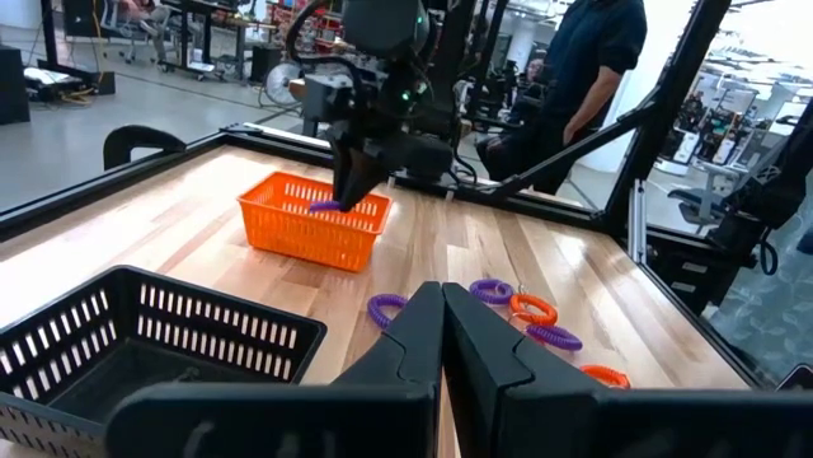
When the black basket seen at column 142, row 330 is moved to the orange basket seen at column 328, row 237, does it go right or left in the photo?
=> Right.
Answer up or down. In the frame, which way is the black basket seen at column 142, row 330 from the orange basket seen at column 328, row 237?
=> Down.
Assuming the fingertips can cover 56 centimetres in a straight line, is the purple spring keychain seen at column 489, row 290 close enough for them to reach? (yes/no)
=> Yes.
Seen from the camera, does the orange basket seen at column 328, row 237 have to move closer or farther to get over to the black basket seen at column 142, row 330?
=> Closer.
